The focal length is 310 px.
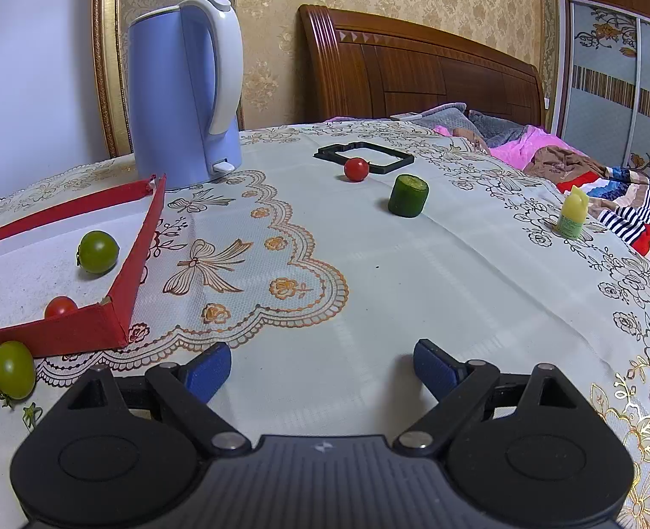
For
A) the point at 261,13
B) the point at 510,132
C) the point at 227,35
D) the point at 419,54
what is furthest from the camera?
the point at 510,132

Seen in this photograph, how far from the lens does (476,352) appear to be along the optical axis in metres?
0.155

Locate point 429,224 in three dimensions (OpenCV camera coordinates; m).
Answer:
(0.090, -0.034, 0.266)

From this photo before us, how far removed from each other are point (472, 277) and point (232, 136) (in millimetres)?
314

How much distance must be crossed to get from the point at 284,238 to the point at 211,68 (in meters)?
0.225

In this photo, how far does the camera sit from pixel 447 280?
0.206 m

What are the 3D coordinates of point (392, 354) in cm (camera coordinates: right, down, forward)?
(3.5, 4.6, 15.7)

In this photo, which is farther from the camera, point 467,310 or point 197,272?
point 197,272

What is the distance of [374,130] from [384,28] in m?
0.692

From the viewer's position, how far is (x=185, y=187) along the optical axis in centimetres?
34.6

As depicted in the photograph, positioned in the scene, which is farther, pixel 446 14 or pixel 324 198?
pixel 446 14

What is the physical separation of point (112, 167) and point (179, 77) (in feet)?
0.926

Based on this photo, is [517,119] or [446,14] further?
[517,119]

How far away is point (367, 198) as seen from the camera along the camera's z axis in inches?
12.08

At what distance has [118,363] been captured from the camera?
14.6cm

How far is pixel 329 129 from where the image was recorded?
1.893ft

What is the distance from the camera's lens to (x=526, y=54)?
1.471m

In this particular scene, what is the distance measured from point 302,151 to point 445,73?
3.525 feet

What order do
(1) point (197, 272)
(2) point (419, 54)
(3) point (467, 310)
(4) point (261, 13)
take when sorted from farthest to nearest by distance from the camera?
1. (2) point (419, 54)
2. (4) point (261, 13)
3. (1) point (197, 272)
4. (3) point (467, 310)

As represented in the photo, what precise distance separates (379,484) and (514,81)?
204.9cm

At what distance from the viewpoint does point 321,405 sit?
134 millimetres

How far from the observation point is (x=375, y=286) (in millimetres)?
202

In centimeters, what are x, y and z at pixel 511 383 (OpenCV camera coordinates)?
(5.7, 3.6, 8.1)
